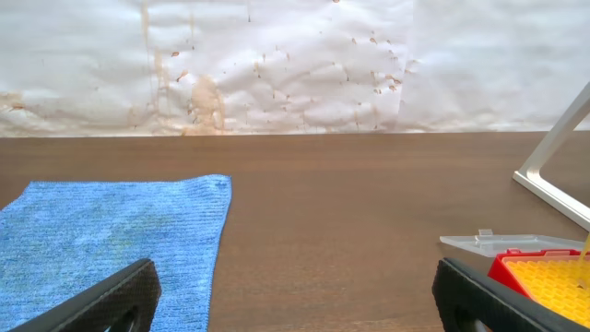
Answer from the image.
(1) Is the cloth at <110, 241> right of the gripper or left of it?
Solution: left
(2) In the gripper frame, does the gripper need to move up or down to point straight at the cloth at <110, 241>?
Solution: down
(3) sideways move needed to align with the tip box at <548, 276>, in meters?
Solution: right 0.204 meters
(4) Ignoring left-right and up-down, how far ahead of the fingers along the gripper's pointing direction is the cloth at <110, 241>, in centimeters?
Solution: 18.5 centimeters
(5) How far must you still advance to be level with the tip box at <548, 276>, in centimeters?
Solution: 11.9 centimeters
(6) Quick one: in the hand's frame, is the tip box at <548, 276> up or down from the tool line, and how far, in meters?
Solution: down 0.112 meters
